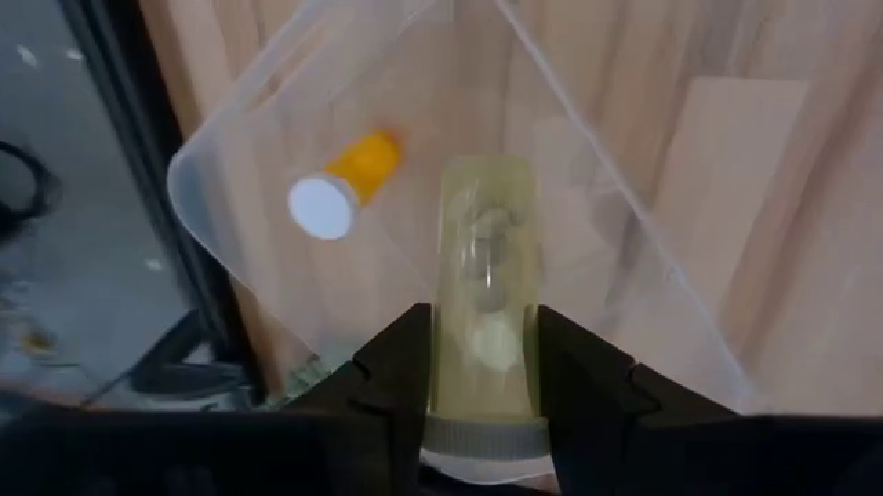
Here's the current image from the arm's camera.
How far do the arm's fingertips sit from the small bottle at pixel <329, 194>? A rough figure will do.
About 9 centimetres.
